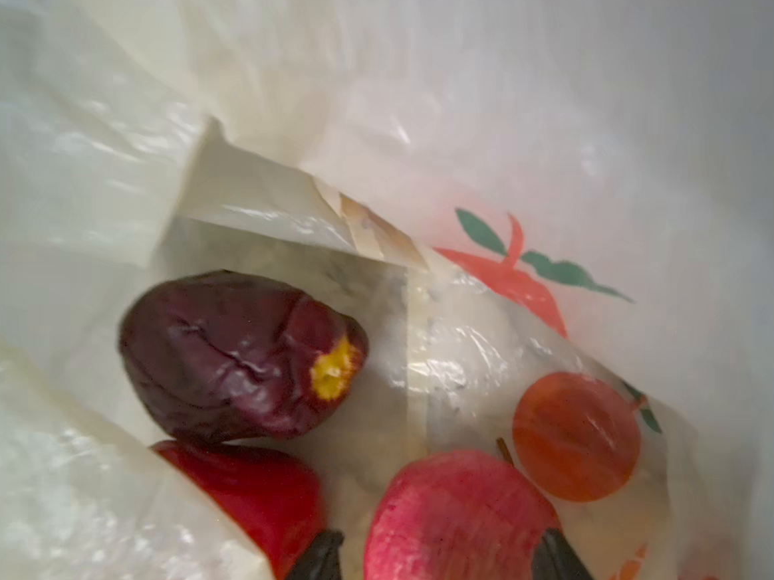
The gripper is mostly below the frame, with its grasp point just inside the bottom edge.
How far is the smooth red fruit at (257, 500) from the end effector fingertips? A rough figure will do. About 7 centimetres.
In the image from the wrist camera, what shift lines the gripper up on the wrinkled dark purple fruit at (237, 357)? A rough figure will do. 6 centimetres left, 2 centimetres up.
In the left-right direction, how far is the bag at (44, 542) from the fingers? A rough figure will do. 10 centimetres left.
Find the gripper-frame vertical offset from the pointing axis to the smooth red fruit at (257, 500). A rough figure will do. 2 centimetres down.
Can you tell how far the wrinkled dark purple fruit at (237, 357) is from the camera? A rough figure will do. About 13 centimetres.
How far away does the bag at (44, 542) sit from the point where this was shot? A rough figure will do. About 11 centimetres.
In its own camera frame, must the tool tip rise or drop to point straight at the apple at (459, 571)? Down.
